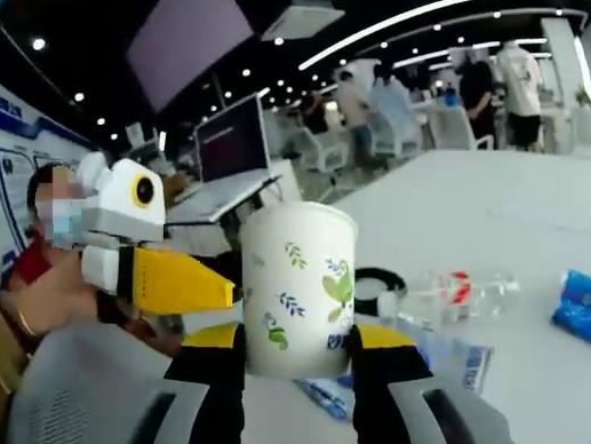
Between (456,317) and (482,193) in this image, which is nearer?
(456,317)

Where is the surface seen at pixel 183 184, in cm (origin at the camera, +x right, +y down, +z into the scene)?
(-75.3, -24.9, 149.9)

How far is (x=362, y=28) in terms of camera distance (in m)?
3.098

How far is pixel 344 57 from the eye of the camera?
3755 mm

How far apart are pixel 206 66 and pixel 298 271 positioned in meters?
0.679

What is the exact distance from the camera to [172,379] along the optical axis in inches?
2.40

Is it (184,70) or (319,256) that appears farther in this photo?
(184,70)

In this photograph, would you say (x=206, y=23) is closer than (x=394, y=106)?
Yes

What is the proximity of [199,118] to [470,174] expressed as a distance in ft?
13.380

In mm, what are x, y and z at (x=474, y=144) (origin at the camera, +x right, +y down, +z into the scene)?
(1610, -689, 1662)

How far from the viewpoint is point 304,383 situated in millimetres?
218

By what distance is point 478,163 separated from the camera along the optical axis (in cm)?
66.7

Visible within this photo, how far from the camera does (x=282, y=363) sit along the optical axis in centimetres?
8.8

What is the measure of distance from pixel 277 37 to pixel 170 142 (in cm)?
246.6

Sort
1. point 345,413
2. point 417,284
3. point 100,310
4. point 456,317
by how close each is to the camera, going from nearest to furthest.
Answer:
point 100,310
point 345,413
point 456,317
point 417,284

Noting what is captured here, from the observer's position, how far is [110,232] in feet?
0.449

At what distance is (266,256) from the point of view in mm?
103

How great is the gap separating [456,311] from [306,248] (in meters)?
0.216

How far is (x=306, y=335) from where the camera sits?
0.091m

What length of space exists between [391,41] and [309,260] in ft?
16.764

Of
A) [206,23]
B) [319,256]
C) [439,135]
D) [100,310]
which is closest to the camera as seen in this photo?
[319,256]

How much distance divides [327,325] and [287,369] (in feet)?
0.083

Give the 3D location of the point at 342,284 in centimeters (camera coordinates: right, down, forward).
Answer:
(2.1, 2.7, 10.3)
